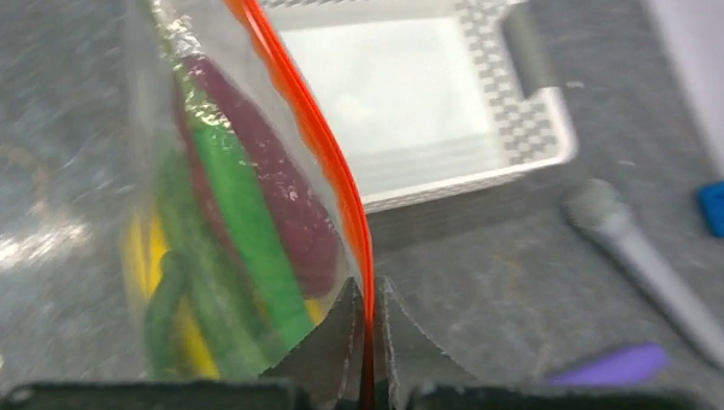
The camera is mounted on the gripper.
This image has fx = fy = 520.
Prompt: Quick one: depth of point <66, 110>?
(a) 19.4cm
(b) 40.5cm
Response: (b) 40.5cm

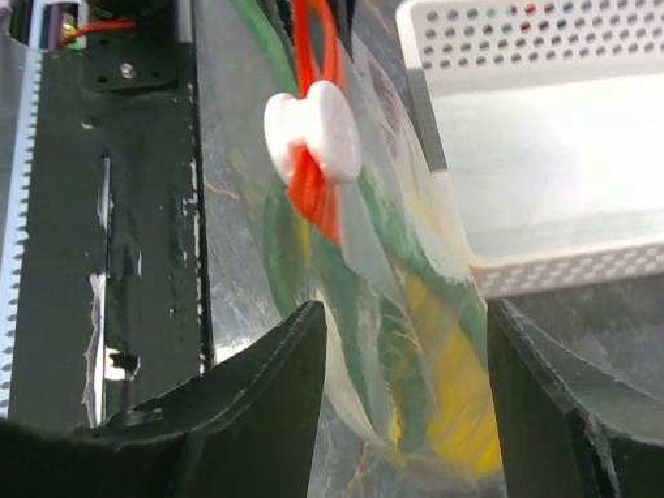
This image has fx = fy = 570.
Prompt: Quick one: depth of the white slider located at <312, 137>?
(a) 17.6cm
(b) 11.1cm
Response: (b) 11.1cm

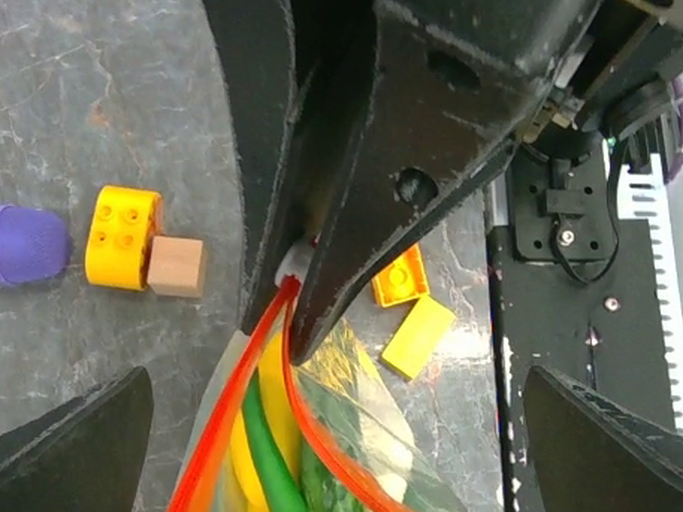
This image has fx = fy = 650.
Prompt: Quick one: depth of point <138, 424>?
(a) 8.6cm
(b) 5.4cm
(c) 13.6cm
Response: (c) 13.6cm

